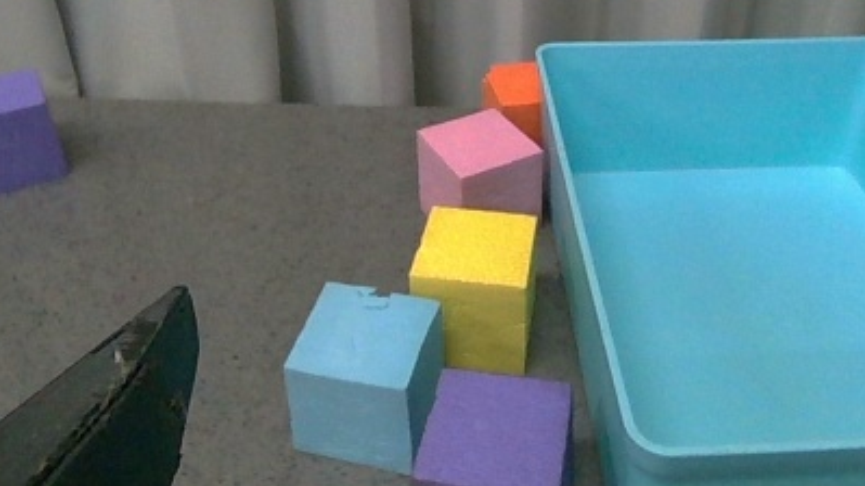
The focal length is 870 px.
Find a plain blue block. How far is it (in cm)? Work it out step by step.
Position in the image: (365, 374)
Endpoints: (342, 461), (380, 293)
Size in pixels = √((380 - 342)² + (461 - 293)²) = 172 px
Actual size ≈ 8.0 cm
Distance from the camera = focal length × actual size / size in pixels = 870 × 8.0 / 172 = 40.5 cm
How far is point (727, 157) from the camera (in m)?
0.62
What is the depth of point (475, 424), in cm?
35.9
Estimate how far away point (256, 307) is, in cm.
50.6
